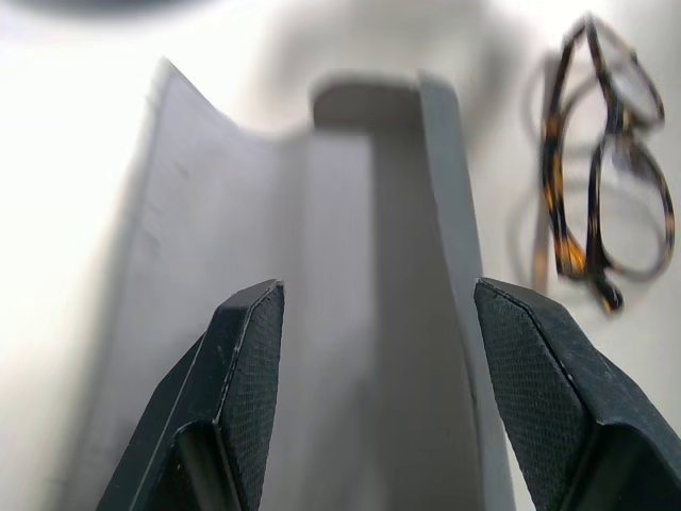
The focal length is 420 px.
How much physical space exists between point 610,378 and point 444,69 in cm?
17.6

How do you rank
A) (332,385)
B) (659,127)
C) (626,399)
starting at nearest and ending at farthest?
(626,399), (332,385), (659,127)

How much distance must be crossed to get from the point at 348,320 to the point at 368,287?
0.015 m

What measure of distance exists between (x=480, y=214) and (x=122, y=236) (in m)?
0.144

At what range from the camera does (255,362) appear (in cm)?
7.7

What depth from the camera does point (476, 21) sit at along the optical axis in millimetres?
214

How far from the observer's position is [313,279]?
0.158 m

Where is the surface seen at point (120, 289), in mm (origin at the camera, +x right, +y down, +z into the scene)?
(-85, 12, 159)

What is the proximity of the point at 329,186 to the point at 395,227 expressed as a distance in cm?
3.3

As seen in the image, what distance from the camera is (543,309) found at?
7.7 centimetres

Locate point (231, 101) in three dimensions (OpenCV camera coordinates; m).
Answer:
(-0.053, -0.075, 0.200)

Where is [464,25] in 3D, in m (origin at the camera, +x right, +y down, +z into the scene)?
(0.063, -0.119, 0.214)

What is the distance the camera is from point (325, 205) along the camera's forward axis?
172mm

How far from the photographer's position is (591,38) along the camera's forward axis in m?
0.204

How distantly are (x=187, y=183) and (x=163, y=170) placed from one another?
0.046ft

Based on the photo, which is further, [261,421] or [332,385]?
[332,385]

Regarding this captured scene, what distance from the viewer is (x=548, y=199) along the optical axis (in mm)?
169

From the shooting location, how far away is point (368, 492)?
12.2 centimetres

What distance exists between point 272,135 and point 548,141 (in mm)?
121

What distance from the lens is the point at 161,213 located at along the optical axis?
17.4 cm

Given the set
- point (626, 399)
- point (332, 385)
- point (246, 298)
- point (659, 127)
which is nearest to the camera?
point (626, 399)

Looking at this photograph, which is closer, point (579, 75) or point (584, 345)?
point (584, 345)

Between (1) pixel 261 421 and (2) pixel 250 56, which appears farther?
(2) pixel 250 56
